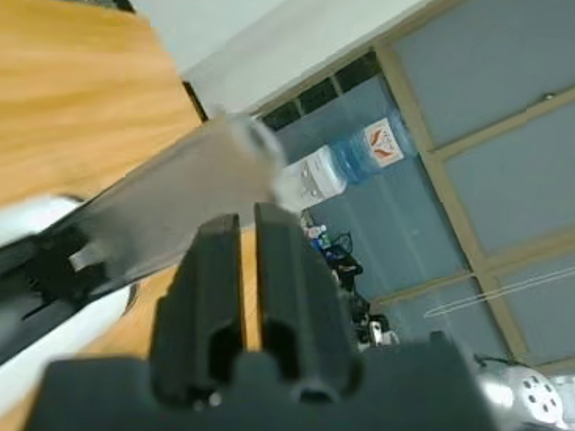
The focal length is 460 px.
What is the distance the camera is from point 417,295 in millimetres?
3276

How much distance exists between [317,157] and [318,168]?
0.212 feet

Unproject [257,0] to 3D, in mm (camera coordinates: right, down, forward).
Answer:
(-153, -1048, 2383)

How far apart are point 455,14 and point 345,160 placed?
0.92m

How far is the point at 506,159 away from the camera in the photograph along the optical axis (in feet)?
9.39

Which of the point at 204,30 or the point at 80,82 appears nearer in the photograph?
the point at 80,82

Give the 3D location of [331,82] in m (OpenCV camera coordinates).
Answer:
(0.253, -0.788, 2.904)

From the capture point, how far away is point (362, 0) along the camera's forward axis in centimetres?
248.2

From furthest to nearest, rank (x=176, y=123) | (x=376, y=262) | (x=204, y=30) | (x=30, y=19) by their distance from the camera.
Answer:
(x=376, y=262)
(x=204, y=30)
(x=176, y=123)
(x=30, y=19)

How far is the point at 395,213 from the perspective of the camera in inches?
122.81

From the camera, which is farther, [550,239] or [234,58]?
[550,239]

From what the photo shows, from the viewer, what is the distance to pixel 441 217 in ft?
10.05

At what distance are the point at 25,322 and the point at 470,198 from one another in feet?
9.89

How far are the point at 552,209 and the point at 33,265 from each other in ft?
10.33

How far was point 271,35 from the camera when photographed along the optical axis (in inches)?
102.84

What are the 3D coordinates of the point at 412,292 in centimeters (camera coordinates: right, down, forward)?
(85.3, 53.1, 326.6)

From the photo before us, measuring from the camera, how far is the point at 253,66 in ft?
8.83

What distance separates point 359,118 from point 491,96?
2.319ft

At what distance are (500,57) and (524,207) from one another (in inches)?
34.23

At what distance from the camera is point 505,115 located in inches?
109.56

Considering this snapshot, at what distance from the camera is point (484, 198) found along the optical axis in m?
2.96

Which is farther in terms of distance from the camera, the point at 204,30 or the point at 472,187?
the point at 472,187

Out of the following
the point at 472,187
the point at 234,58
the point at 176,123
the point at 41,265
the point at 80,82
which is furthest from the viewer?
the point at 472,187
